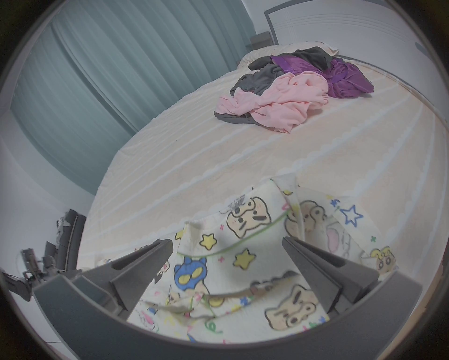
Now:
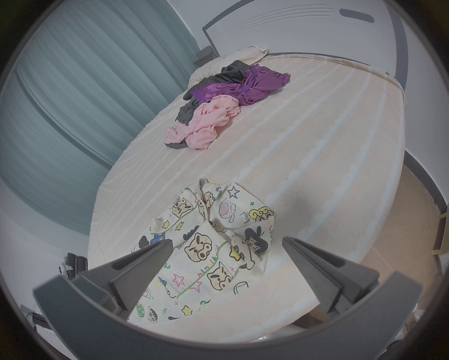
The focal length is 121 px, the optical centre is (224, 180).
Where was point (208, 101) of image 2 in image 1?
[295, 73]
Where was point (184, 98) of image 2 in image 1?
[250, 67]
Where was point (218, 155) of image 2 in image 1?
[312, 147]
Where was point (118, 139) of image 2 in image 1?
[149, 107]
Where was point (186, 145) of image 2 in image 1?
[250, 121]
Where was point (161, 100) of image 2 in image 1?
[205, 76]
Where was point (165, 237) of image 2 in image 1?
[209, 270]
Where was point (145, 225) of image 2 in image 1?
[164, 222]
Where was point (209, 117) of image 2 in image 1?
[302, 90]
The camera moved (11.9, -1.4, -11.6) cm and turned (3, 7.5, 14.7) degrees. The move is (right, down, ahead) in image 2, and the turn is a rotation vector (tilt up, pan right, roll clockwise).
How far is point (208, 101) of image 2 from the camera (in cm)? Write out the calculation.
In image 1: (295, 73)
Lens distortion: too large to triangulate
Depth by eye ≈ 34.2 cm
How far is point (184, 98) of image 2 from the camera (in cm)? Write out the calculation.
In image 1: (250, 67)
Lens distortion: too large to triangulate
Depth by eye ≈ 44.5 cm
